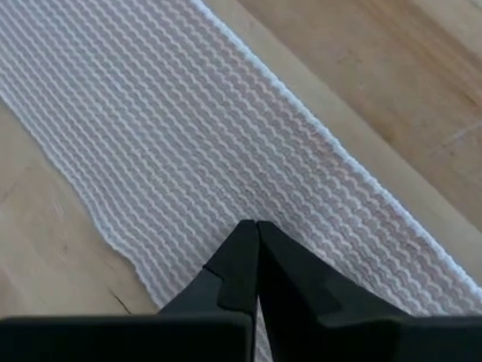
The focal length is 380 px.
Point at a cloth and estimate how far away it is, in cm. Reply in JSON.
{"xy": [188, 148], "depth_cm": 11.7}
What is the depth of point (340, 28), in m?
0.102
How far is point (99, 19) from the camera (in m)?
0.125
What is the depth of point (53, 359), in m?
0.036
